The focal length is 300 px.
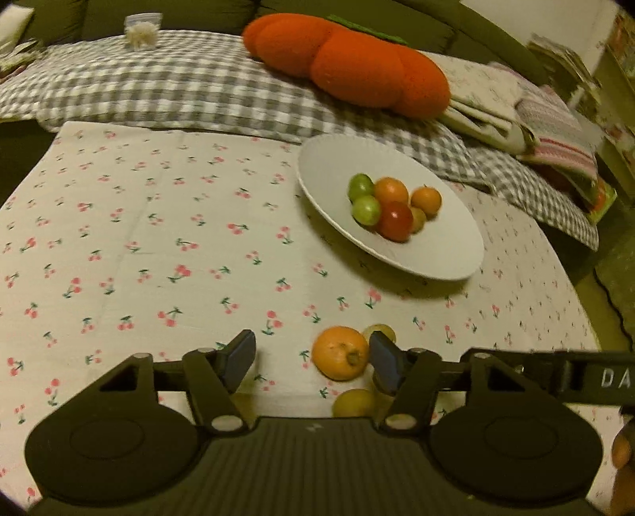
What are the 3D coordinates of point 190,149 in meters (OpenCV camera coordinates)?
(-0.142, -0.135, 0.301)

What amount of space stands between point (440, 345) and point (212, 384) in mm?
201

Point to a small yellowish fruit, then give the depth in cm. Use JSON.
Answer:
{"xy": [354, 402], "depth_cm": 15.7}

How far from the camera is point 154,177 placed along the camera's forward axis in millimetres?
258

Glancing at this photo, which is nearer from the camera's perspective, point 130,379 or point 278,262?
point 130,379

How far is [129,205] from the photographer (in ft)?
0.74

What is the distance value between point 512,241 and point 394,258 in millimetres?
280

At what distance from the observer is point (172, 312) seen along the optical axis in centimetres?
18.1

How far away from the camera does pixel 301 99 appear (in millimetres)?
351

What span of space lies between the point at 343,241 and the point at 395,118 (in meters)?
0.28

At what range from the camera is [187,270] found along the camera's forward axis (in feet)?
0.68

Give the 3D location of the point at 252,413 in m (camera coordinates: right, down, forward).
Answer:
(-0.036, 0.086, 0.156)

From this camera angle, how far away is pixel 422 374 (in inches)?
3.28

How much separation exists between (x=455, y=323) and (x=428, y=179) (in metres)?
0.19

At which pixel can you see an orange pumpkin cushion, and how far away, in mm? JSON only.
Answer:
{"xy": [349, 64], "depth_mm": 308}

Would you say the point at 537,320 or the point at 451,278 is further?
the point at 537,320

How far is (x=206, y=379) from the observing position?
0.263 feet

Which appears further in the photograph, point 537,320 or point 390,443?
point 537,320

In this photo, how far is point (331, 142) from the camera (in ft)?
1.01
